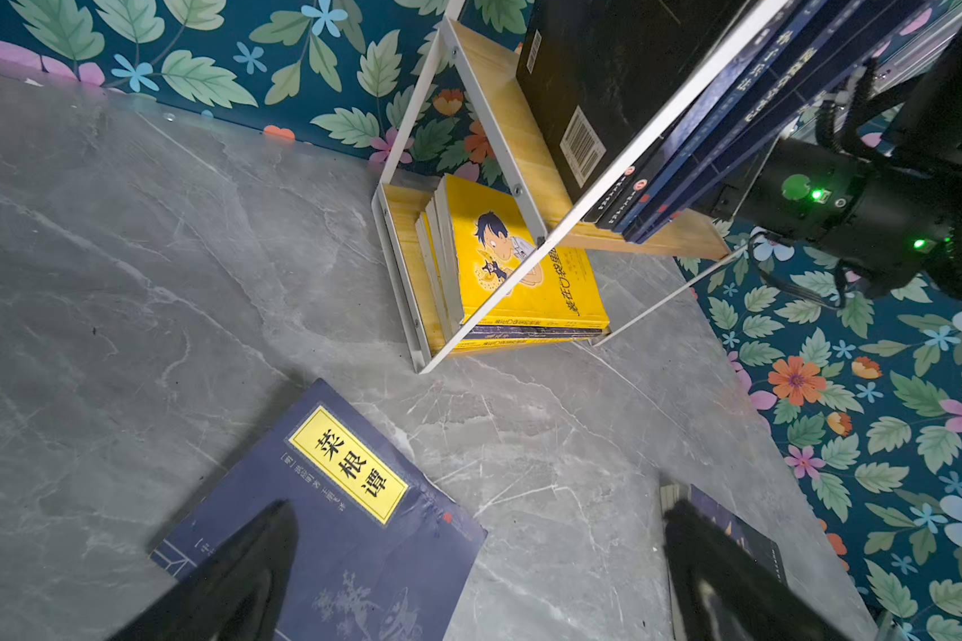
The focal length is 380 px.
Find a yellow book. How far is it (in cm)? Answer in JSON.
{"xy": [488, 240], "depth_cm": 38.9}
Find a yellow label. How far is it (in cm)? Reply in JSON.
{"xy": [322, 437], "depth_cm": 28.1}
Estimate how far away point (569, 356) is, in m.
0.509
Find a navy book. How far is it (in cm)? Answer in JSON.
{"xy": [390, 543], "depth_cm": 27.9}
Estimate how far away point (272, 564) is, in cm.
8.3
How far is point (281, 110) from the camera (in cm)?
42.3
